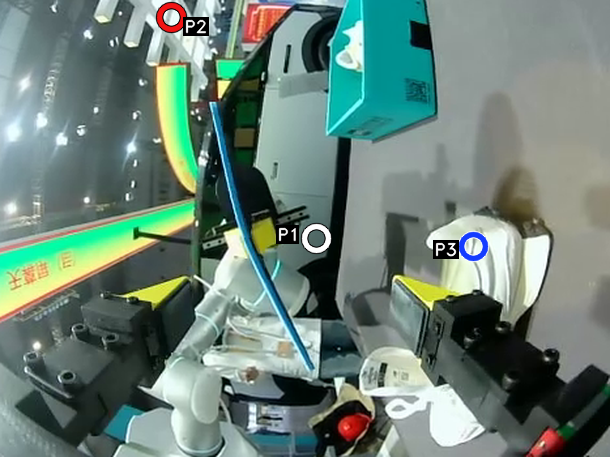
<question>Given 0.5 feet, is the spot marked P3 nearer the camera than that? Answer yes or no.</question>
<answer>no</answer>
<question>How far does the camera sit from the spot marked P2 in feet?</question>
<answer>Estimated at 16 feet.</answer>
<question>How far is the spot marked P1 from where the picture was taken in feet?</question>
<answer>Close to 9 feet.</answer>
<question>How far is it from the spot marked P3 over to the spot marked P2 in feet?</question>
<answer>Close to 26 feet.</answer>
